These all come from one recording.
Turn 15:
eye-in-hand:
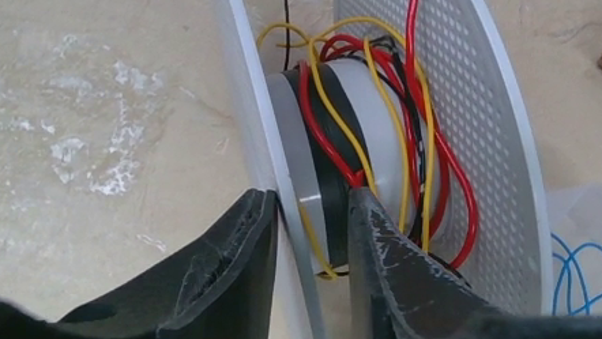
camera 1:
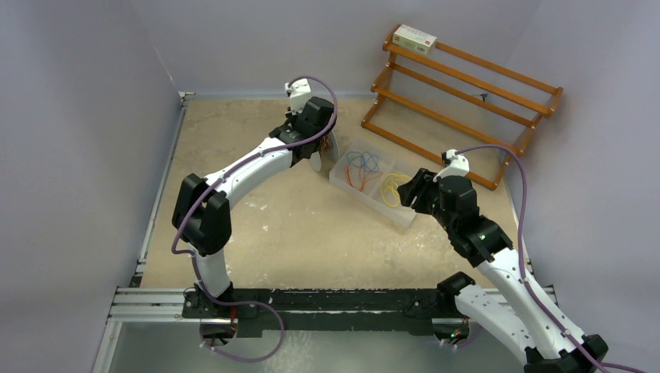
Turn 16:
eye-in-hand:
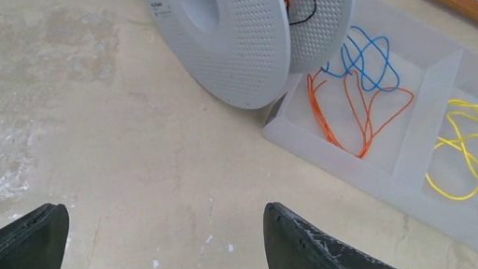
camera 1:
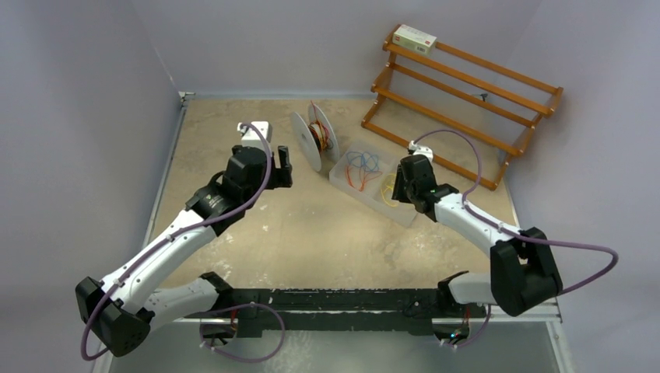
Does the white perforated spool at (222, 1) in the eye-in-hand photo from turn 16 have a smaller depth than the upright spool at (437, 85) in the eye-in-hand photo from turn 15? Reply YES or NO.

NO

